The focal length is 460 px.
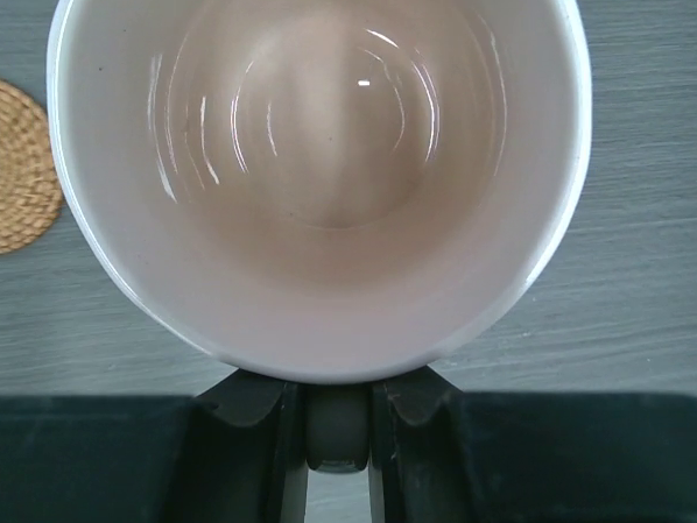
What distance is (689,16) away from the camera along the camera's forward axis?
0.326 metres

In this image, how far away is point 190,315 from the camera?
8.9 cm

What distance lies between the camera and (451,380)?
32.3cm

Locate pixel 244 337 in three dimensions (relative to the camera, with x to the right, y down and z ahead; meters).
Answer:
(-0.021, 0.015, 0.091)

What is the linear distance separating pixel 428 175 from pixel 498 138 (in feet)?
0.089

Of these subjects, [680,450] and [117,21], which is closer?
[680,450]

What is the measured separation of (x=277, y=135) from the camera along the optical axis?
0.128 m

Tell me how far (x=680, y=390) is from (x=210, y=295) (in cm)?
39.4

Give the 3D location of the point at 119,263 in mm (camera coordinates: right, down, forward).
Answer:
(-41, 0, 82)

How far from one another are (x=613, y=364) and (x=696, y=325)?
2.91 inches

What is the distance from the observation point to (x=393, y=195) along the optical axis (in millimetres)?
132

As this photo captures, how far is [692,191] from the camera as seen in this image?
33.9 cm

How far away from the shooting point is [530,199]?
0.091m

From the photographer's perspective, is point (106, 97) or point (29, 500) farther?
point (106, 97)

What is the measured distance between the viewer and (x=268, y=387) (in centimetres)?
8.3

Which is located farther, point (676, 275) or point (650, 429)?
point (676, 275)

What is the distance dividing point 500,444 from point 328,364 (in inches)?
2.36
